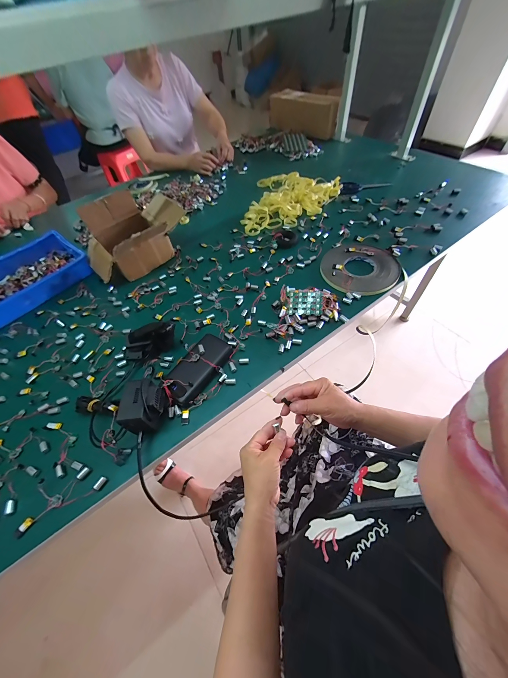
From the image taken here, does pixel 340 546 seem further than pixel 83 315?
No

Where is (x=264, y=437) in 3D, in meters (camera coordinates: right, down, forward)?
(0.017, 0.149, 0.378)

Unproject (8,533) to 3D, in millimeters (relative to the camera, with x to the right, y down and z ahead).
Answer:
(-375, 296, 381)

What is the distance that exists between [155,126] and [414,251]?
45.92 inches

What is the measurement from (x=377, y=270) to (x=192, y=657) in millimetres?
1373

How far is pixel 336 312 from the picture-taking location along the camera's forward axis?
567mm

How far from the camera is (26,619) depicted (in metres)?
0.878

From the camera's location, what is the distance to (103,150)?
2018 millimetres

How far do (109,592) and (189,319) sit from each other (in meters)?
1.011

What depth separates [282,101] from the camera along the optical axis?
118.7 centimetres

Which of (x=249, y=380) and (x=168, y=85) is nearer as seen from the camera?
(x=249, y=380)

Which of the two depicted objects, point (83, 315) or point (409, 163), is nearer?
point (83, 315)

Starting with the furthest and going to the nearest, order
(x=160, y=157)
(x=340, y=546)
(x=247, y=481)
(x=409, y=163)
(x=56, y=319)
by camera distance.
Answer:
(x=160, y=157) > (x=409, y=163) > (x=56, y=319) > (x=247, y=481) > (x=340, y=546)

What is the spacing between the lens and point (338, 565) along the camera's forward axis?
0.201 metres

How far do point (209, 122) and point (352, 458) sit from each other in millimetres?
1461

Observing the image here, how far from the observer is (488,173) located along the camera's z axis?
0.894m

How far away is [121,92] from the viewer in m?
0.981

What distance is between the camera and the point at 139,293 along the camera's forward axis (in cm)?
67.4

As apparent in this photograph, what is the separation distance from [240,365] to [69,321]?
0.472 meters

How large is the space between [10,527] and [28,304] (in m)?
0.536

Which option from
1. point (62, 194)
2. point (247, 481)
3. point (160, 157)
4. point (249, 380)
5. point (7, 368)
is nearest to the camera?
point (247, 481)

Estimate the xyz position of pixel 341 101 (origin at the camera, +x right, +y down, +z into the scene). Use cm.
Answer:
(34.0, -91.8, 96.8)

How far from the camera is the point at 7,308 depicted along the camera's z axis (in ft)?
2.129
